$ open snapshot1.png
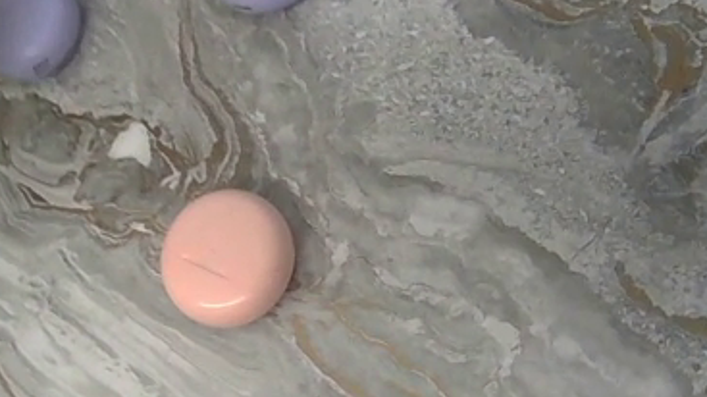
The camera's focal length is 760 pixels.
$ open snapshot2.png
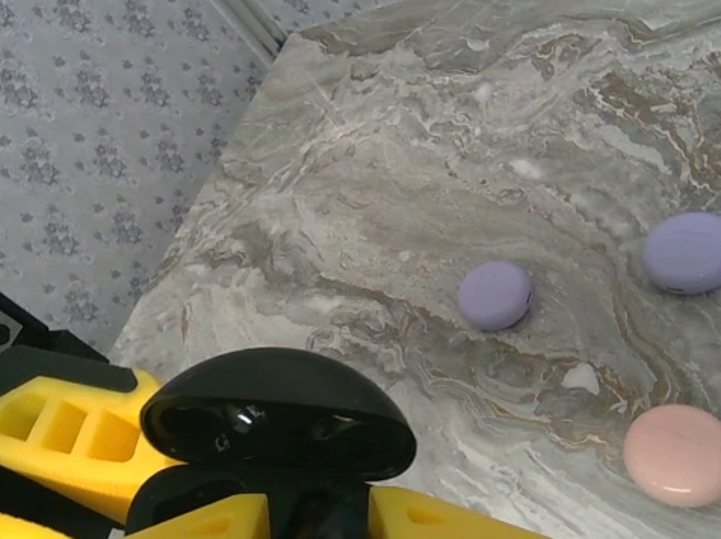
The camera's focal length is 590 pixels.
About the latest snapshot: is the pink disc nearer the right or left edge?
Right
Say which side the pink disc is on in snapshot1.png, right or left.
Left
